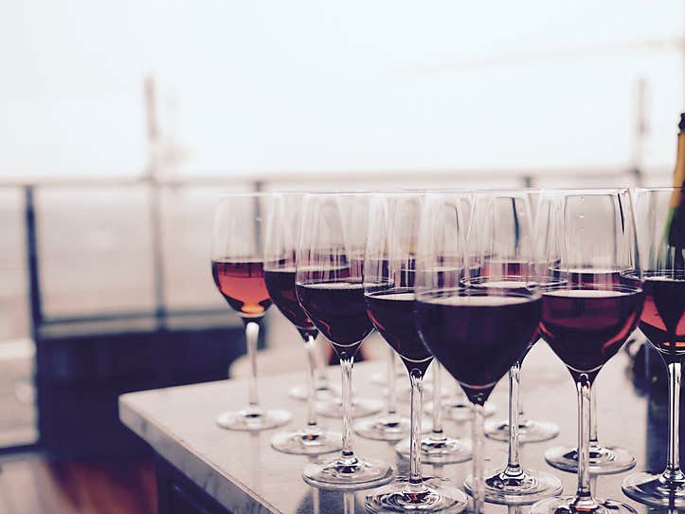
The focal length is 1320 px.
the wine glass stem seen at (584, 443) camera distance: 92.2 centimeters.
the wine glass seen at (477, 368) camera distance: 87.4 centimeters.
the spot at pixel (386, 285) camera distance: 96.0 centimeters.
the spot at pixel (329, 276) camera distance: 104.1 centimeters.
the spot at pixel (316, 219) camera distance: 104.2 centimeters.
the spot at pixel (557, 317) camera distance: 92.5 centimeters.
